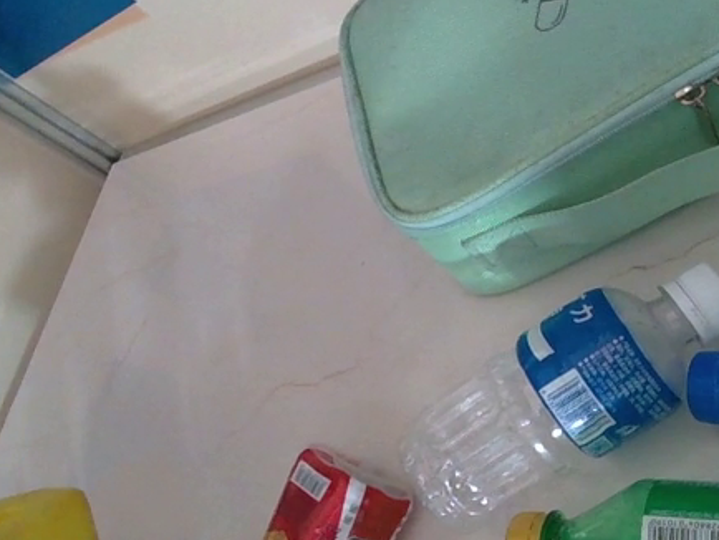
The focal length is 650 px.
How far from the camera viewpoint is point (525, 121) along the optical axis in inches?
11.98

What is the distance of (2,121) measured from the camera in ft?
2.639

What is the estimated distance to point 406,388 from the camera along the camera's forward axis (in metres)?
0.389

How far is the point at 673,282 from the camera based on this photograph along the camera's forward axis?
0.267 meters

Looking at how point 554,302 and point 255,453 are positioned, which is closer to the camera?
point 554,302

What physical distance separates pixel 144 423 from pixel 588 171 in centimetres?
41.4

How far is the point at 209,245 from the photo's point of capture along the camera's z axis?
1.981 ft

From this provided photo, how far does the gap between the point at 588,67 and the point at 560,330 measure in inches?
4.88

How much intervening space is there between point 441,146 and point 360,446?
0.604ft

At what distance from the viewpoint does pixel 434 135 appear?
341 millimetres

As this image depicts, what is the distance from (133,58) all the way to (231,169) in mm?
180

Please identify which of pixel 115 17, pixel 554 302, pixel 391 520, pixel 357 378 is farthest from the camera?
pixel 115 17

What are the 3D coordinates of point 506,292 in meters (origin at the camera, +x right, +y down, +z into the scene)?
(0.086, 0.013, 0.374)

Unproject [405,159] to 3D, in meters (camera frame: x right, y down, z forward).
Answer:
(0.025, -0.058, 0.346)

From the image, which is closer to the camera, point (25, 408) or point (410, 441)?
point (410, 441)

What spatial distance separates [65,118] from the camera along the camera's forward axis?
83.5 cm

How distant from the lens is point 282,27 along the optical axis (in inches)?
24.20

